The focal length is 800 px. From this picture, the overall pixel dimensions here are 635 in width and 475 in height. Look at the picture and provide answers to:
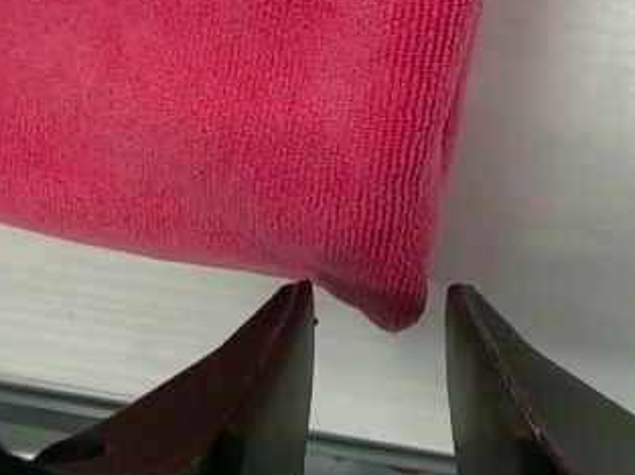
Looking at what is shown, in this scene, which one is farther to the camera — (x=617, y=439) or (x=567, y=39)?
(x=567, y=39)

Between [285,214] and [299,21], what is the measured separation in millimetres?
34

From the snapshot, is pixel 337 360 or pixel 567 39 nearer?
pixel 567 39

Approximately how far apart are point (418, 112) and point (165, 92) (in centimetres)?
4.5

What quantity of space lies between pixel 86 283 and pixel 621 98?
12.6cm

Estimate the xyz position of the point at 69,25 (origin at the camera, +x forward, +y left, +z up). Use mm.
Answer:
(143, 43, 38)

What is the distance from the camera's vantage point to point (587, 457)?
0.231 feet

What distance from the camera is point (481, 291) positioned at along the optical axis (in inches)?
6.63

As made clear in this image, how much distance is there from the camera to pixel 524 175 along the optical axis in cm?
15.4

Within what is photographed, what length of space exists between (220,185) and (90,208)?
29 mm

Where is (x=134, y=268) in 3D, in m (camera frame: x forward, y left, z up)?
(0.187, 0.041, -0.007)

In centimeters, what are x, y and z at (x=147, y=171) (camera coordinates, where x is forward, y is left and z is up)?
(15.0, 3.1, 1.2)

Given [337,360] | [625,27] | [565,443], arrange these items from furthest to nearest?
[337,360]
[625,27]
[565,443]

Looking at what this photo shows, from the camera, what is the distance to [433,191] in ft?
0.455

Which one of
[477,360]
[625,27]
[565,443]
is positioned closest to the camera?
[565,443]

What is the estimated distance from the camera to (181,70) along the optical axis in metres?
0.140

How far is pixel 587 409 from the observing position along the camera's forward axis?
0.087m

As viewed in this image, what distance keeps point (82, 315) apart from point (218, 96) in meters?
0.082

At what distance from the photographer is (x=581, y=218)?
0.155 metres

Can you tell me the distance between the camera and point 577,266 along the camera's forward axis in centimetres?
16.0

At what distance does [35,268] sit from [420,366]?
0.093 metres

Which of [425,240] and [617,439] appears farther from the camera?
[425,240]

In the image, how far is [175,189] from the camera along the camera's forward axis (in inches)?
5.89
